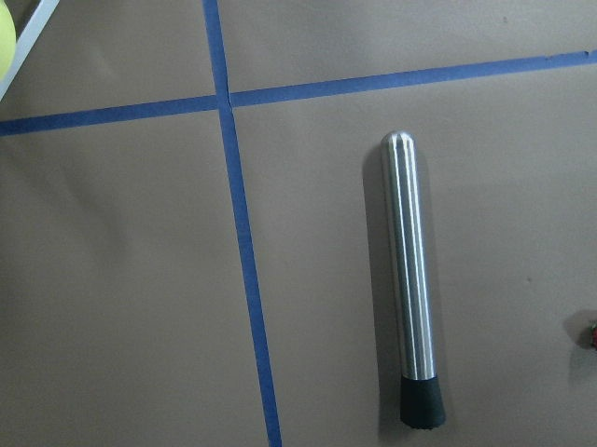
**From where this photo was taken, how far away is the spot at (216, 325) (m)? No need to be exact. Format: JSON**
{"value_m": 0.31}

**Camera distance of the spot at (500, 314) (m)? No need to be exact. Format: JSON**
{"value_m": 0.33}

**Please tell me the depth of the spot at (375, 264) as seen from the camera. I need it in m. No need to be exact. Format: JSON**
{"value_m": 0.32}

